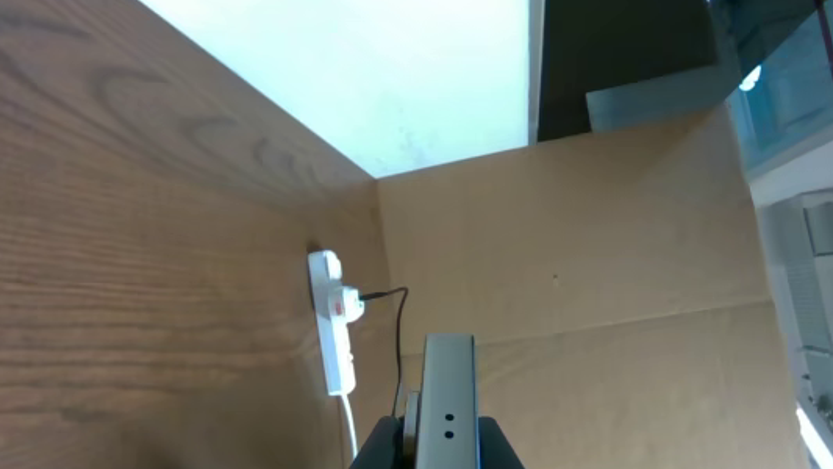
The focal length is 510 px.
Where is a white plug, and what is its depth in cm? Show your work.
Location: (338, 304)
Endpoints: (330, 251), (352, 390)
Span in pixels = sqrt((352 - 330)^2 + (390 - 251)^2) = 141 px
True span ≈ 20.6 cm
Distance from the camera = focal length * true span / span in pixels = 510 * 20.6 / 141 = 74.5 cm
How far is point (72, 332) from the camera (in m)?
0.333
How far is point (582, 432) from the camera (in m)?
1.026
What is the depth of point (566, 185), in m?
1.075
